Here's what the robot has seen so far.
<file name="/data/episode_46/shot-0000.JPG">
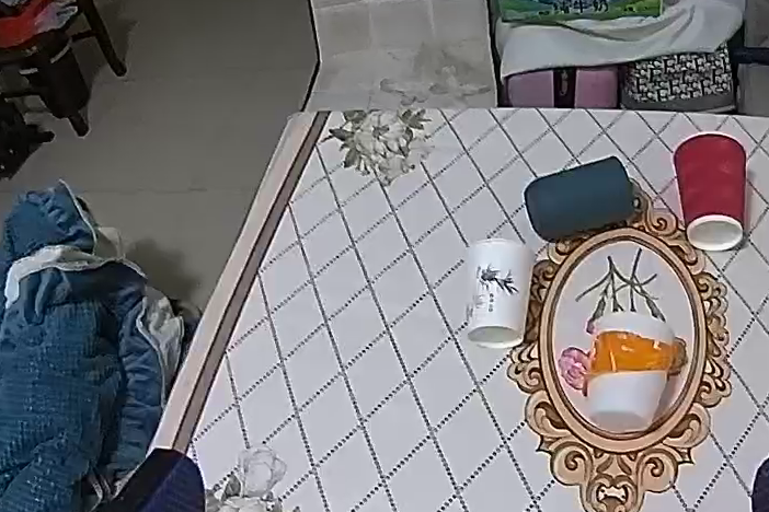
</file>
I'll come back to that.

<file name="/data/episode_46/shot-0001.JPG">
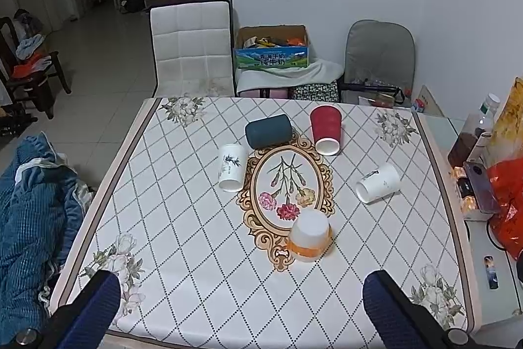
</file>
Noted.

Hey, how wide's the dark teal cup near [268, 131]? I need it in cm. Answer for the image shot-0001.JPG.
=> 7.5 centimeters
